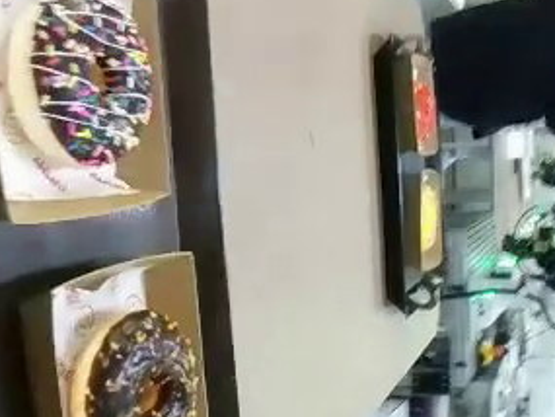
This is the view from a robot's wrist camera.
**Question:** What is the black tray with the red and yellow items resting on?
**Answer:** The pale tabletop

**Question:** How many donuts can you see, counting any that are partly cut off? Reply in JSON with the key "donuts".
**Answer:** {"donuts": 2}

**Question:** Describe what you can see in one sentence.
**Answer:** Turned on its side, the view shows two chocolate-topped donuts in paper-lined cardboard boxes on a dark surface, with a pale table beyond them holding a black tray of red and yellow items, and a cluttered room behind.

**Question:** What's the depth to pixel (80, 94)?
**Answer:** 32.7 cm

